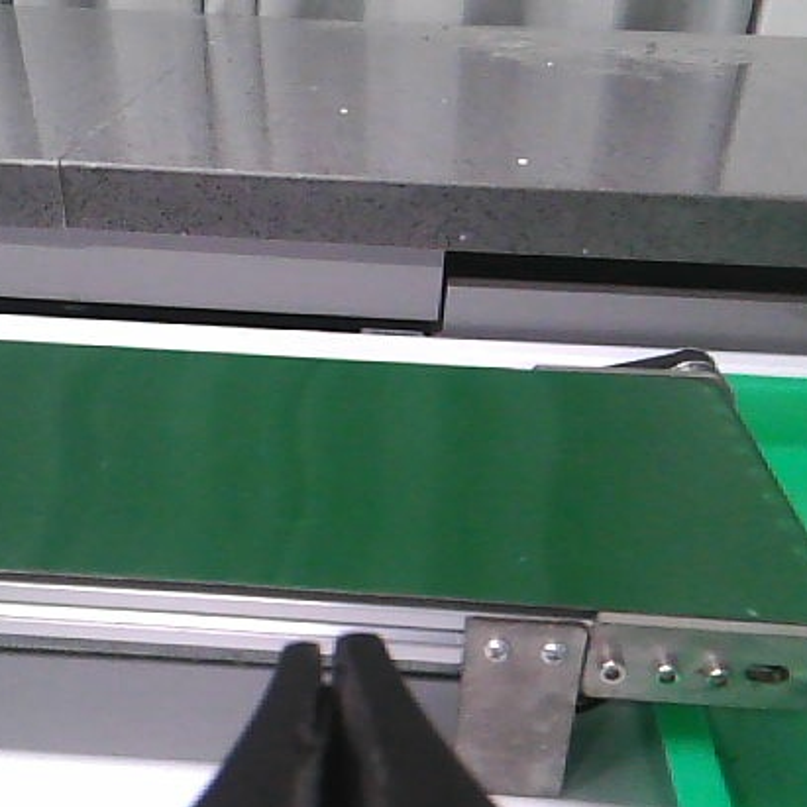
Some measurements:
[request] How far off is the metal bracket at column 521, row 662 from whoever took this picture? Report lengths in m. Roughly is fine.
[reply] 0.27
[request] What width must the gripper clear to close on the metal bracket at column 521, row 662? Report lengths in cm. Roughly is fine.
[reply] 3
